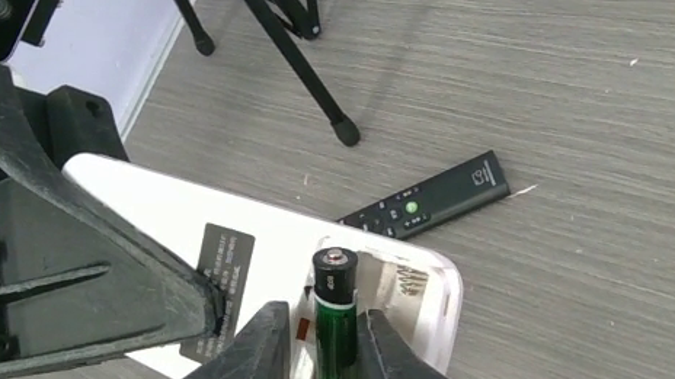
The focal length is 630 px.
Imagine walking toward the camera from a point far beyond both objects along its line of sight. Which would you reach first, the green battery @ [336, 260] or the black remote @ [464, 188]?
(A) the green battery
(B) the black remote
B
In a photo editor, should I drag the black remote @ [464, 188] left or right to bring it horizontally closer to the green battery @ [336, 260]?
(A) right
(B) left
B
Suppose a detector swapped the horizontal pixel positions of the black remote @ [464, 188] and the green battery @ [336, 260], with x growing rightward. Would the x-value it gives the black remote @ [464, 188] be too small or too large?
(A) too small
(B) too large
A
A curtain is lowered over the photo from its top edge. Which of the green battery @ [336, 260] or the black remote @ [464, 188] gets covered first?
(A) the green battery
(B) the black remote
B
